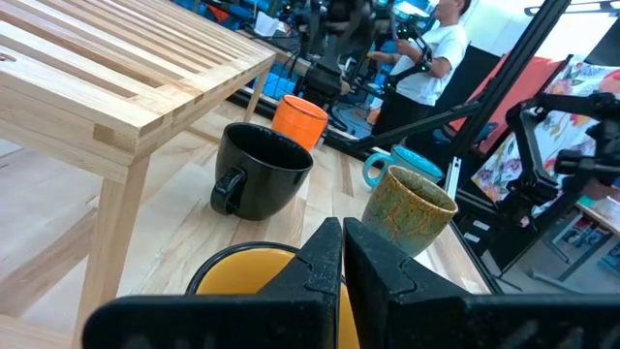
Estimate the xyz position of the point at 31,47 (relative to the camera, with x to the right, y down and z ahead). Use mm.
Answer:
(-110, -51, 121)

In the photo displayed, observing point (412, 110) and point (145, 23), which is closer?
point (145, 23)

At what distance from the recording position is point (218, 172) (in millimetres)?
362

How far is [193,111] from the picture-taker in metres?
0.160

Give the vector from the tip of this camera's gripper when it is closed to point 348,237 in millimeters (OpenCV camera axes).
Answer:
(0, -2, -20)

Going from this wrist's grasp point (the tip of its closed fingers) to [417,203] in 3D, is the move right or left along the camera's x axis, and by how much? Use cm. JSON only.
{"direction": "right", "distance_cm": 11.3}

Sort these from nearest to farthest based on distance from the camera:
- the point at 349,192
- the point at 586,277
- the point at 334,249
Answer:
1. the point at 334,249
2. the point at 349,192
3. the point at 586,277

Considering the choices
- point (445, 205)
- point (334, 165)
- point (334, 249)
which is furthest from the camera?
point (334, 165)

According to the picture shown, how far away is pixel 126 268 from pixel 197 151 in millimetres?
248

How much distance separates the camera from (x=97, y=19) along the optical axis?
0.202 meters

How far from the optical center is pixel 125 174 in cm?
11.5

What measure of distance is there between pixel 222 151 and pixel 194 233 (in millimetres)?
92

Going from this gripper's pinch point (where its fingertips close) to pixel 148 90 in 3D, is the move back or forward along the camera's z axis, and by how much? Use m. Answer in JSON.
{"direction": "forward", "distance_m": 0.031}

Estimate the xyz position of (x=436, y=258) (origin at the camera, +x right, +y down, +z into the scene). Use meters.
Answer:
(0.210, 0.137, 0.531)

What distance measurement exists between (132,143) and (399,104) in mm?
2473

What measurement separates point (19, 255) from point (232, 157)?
0.608 feet

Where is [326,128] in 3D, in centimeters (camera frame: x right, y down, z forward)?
(3.7, -13.1, 83.6)

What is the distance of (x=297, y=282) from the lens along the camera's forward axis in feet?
0.203

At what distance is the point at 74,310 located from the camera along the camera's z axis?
20.7 centimetres

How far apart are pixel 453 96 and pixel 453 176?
4.092 meters

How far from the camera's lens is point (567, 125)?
10.369 ft

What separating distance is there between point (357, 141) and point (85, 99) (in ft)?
2.497

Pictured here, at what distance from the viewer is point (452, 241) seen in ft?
2.054

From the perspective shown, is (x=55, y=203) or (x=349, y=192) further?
(x=349, y=192)

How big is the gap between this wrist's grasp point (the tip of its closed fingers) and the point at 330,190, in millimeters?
464

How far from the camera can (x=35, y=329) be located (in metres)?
0.186

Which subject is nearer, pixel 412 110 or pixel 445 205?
pixel 445 205
